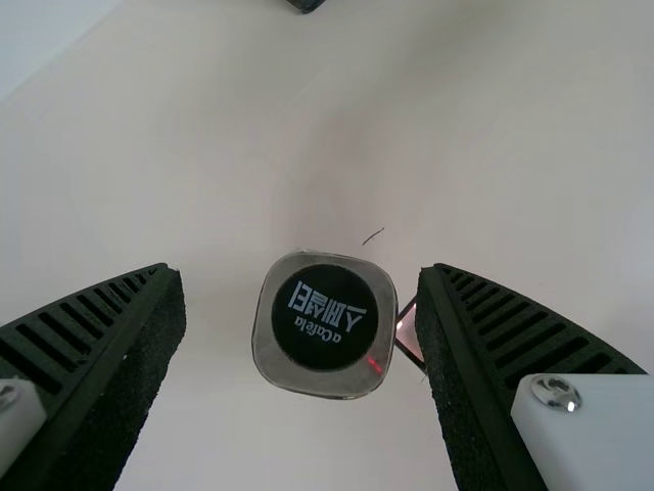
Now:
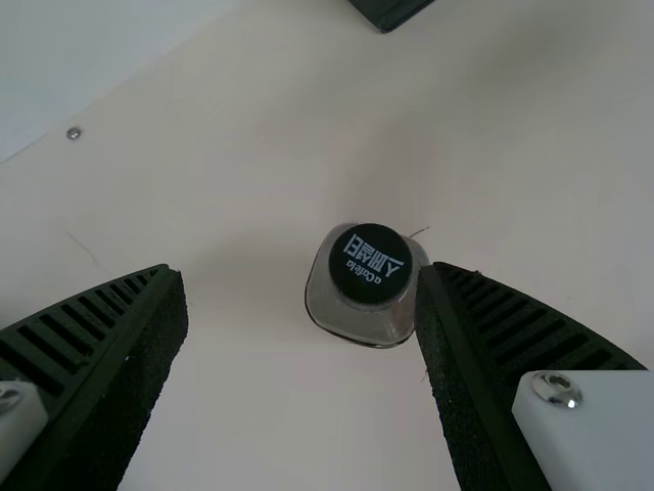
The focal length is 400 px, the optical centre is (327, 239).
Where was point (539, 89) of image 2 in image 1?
[478, 60]
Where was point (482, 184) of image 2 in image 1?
[434, 172]
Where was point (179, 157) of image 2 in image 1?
[85, 185]
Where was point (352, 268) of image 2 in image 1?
[302, 327]
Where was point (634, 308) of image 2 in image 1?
[603, 282]
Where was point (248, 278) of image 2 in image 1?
[190, 317]
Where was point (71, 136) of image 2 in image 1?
out of view
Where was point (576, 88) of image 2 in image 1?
[516, 55]
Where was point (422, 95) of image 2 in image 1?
[356, 80]
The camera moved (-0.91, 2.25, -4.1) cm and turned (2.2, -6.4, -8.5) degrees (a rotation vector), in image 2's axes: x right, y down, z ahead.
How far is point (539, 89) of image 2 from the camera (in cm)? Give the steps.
Same point in image 1: (478, 60)
Lens distortion: small
Corrected for the turn = (478, 60) rotated by (-2.2, 6.4, 8.5) degrees = (554, 97)
Parallax in x = 554 - 539 = 15 px
Pixels from centre = 554 - 327 = 227 px
Depth = (focal length * move right - pixels from centre * move ahead) / parallax = (400 * (-0.91) - 227 * (-4.1)) / 15 = (-364 - (-930.7)) / 15 = 566.7 / 15 = 37.8 cm
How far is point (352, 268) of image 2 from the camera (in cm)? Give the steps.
Same point in image 1: (302, 327)
Lens distortion: small
Corrected for the turn = (302, 327) rotated by (-2.2, 6.4, 8.5) degrees = (333, 342)
Parallax in y = 342 - 268 = 74 px
Pixels from centre = 342 - 239 = 103 px
Depth = (focal length * move down - pixels from centre * move ahead) / parallax = (400 * 2.25 - 103 * (-4.1)) / 74 = (900 - (-422.3)) / 74 = 1322.3 / 74 = 17.9 cm
